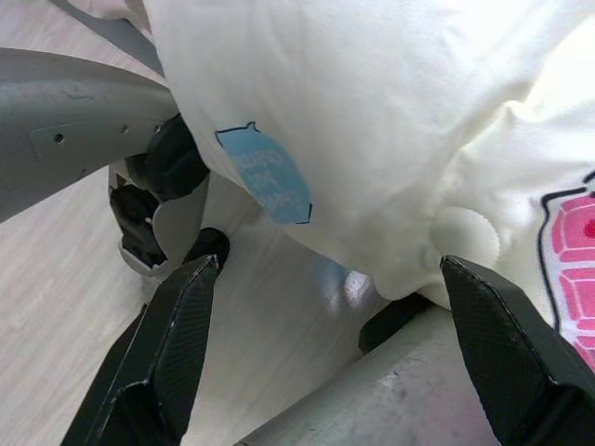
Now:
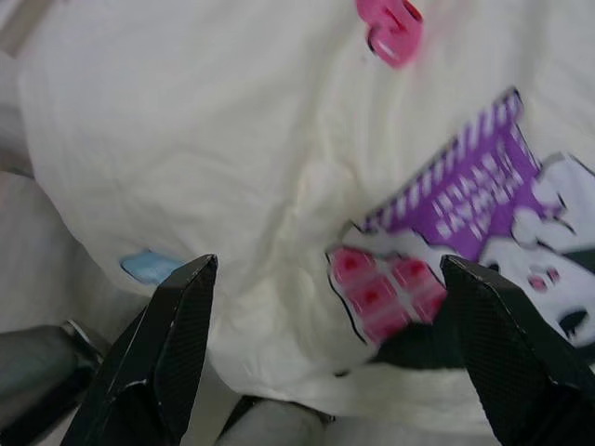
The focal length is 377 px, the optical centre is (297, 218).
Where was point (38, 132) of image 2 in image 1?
out of view
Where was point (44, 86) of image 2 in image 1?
out of view
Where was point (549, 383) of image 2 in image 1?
on the gripper
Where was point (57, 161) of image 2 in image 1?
out of view
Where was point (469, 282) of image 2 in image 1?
on the gripper
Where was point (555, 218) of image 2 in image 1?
out of view
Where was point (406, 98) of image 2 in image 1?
out of view
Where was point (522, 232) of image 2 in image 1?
out of view
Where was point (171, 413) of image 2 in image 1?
on the gripper
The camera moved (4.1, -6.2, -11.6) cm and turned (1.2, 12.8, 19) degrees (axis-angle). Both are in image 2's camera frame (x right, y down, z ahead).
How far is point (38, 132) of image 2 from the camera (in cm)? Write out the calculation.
In image 1: out of view, so can't triangulate
Depth ≈ 29.2 cm
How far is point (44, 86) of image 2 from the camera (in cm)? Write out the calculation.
In image 1: out of view, so can't triangulate
Depth ≈ 28.4 cm
